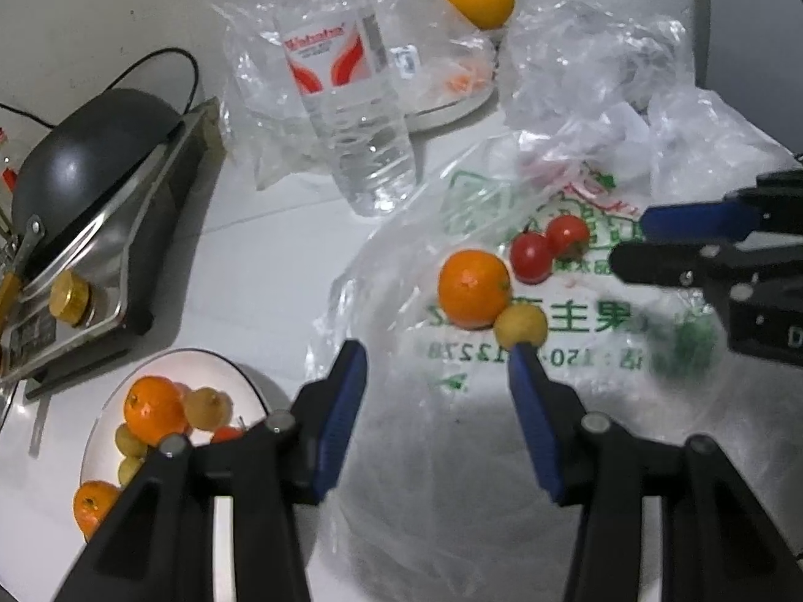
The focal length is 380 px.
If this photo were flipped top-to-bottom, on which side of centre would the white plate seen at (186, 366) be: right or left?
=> left
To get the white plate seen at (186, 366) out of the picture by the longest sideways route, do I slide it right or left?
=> right
